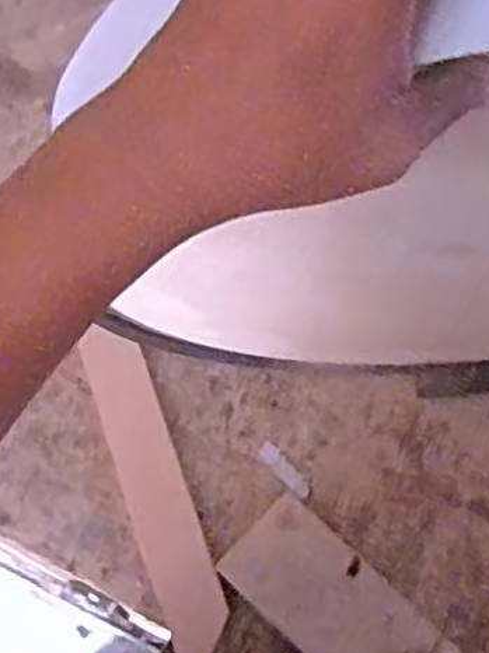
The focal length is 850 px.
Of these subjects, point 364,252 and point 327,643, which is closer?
point 327,643

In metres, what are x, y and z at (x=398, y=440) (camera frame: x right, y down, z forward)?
(0.130, 0.097, 0.716)

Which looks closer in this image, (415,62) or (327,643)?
(415,62)

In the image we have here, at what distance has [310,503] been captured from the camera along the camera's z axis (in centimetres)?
69.4

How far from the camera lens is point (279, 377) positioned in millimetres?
737

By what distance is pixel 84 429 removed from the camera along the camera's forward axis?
0.711 metres

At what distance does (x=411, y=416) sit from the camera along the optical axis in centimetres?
72.3

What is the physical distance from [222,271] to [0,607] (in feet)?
2.932

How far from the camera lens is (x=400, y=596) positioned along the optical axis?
2.193 feet

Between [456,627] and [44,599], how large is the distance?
34.68 inches

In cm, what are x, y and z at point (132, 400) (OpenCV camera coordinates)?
(-9.5, 6.3, 71.9)

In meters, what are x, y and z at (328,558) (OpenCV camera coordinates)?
(0.068, 0.189, 0.678)

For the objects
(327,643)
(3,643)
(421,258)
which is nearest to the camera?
(327,643)

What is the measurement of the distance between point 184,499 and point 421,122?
469 mm

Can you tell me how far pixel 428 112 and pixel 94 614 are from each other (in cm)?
124.2

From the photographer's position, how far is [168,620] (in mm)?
657

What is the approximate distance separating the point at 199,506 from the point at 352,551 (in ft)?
0.427

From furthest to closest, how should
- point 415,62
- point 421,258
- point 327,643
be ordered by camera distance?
point 421,258
point 327,643
point 415,62

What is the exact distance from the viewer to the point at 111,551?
0.673 metres

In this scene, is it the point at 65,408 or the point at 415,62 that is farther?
the point at 65,408

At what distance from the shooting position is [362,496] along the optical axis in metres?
0.697

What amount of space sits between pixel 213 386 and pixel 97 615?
79.1 centimetres

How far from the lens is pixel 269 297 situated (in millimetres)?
725
